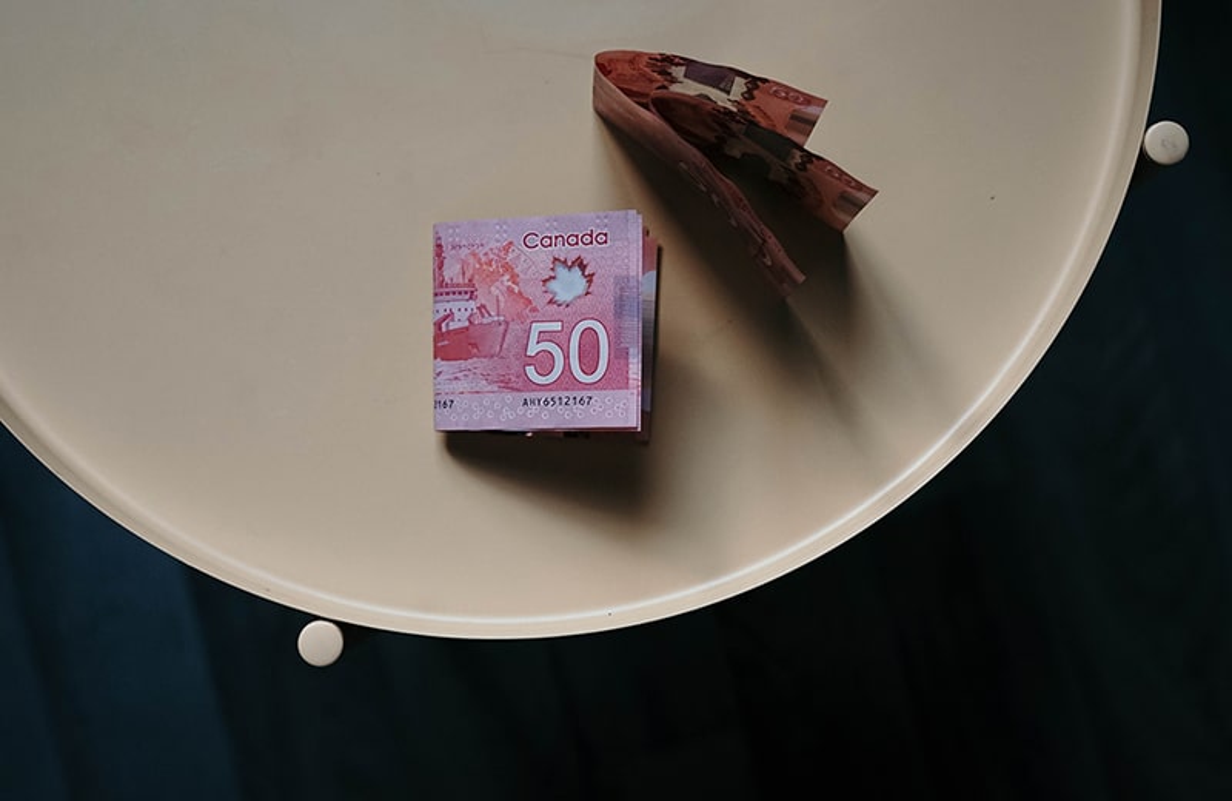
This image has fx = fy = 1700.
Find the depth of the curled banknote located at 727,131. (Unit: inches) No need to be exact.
roughly 21 in
